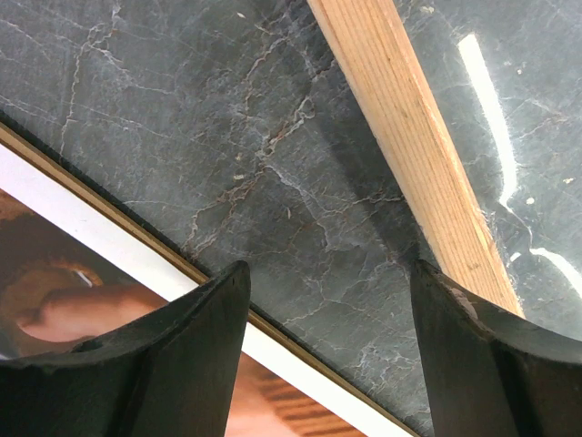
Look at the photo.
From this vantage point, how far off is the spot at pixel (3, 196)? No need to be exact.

It's roughly 6 in from the lens.

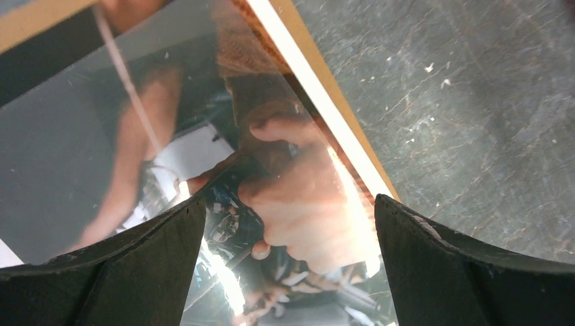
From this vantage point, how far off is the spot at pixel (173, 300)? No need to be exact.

It's roughly 4 in from the lens.

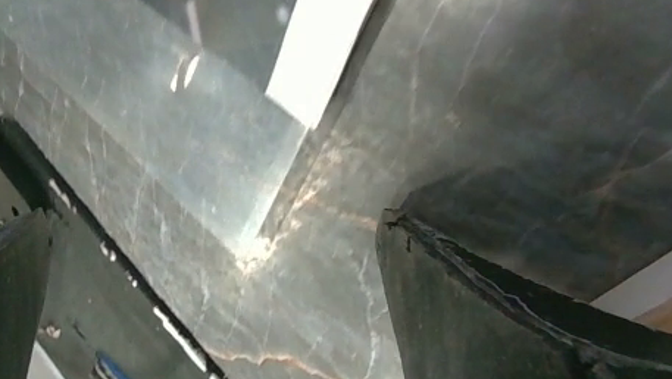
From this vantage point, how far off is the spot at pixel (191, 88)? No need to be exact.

It's roughly 7 in from the lens.

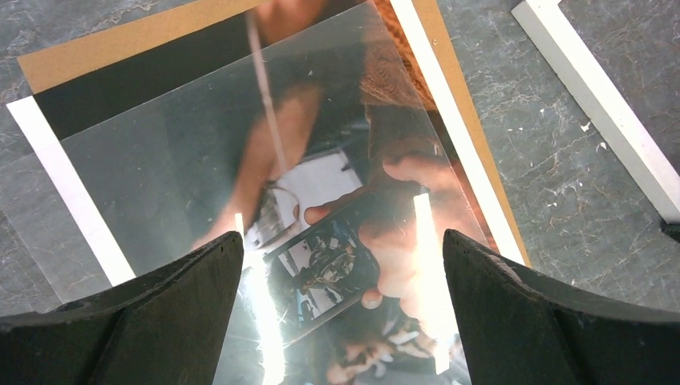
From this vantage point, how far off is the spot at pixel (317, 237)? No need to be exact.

It's roughly 11 in from the lens.

